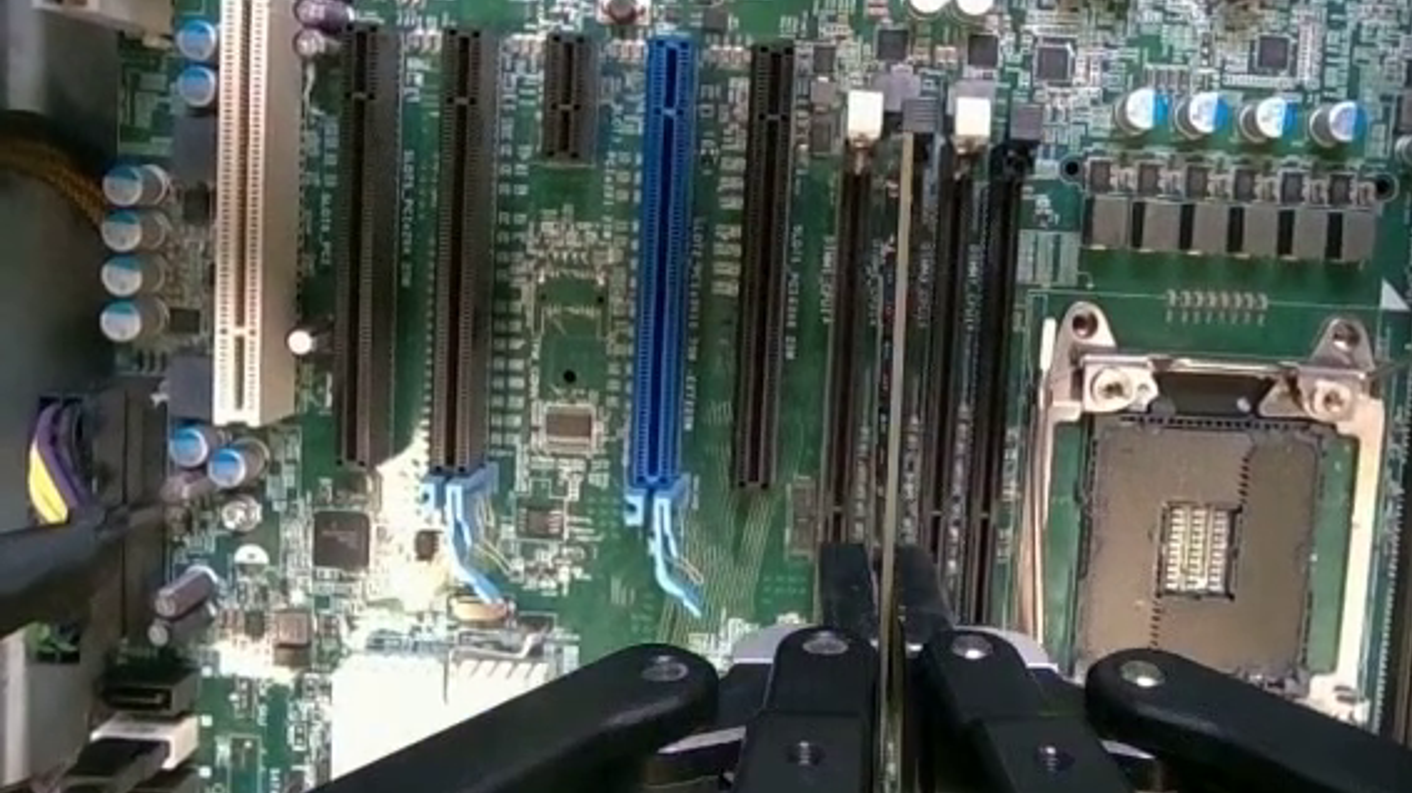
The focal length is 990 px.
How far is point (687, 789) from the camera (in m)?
0.097
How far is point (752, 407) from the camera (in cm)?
19.7
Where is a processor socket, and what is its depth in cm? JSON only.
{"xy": [1211, 522], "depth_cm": 20.8}
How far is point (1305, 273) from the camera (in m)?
0.205
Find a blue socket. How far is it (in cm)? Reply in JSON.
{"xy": [667, 273], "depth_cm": 19.3}
